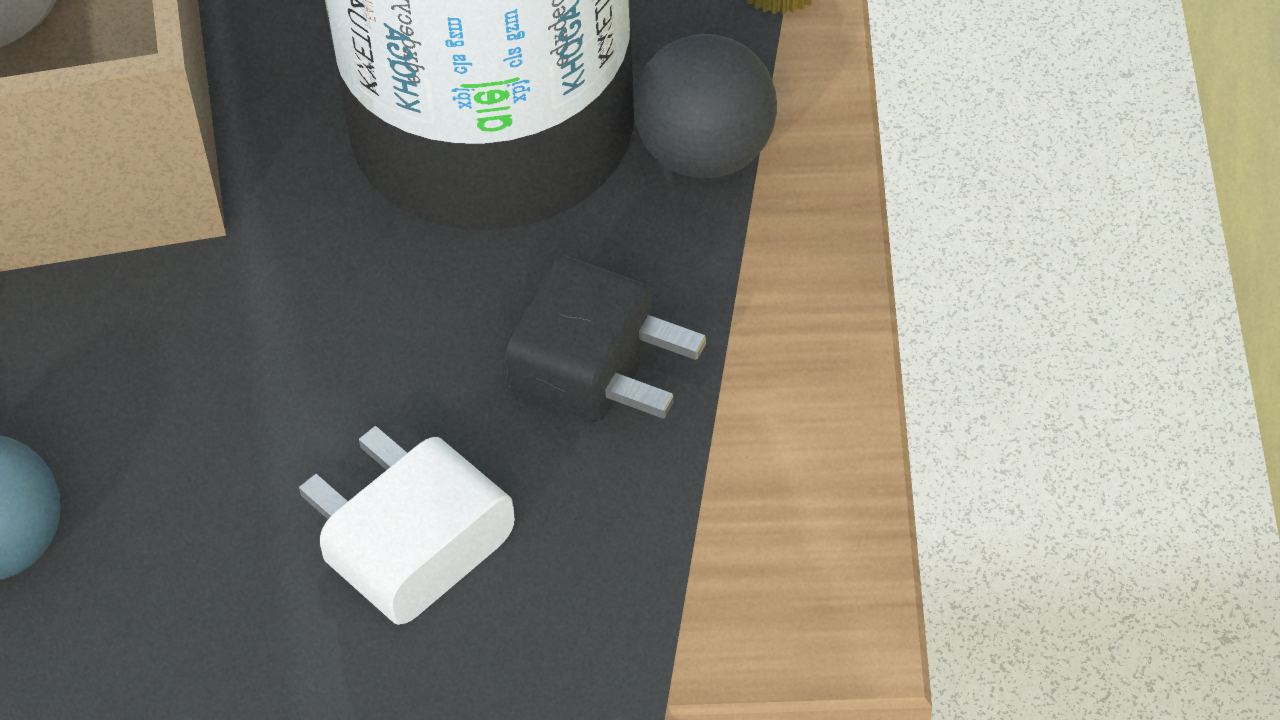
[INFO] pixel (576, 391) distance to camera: 768 millimeters
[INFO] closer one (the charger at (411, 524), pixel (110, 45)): the charger at (411, 524)
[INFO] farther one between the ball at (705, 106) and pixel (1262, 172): pixel (1262, 172)
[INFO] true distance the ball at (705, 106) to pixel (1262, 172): 835 millimeters
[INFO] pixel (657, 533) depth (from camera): 759 millimeters
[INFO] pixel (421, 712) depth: 729 millimeters
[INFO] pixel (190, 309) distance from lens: 809 millimeters
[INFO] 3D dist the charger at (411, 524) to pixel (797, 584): 106 millimeters
